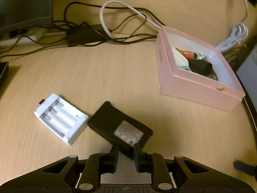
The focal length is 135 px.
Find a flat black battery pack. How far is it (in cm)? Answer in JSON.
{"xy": [119, 126], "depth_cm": 19.0}
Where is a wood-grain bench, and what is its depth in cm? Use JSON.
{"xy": [107, 75], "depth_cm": 25.4}
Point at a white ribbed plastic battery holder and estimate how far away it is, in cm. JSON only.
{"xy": [61, 118], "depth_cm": 18.3}
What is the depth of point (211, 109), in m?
0.26
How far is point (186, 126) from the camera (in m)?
0.22
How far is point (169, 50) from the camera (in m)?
0.23
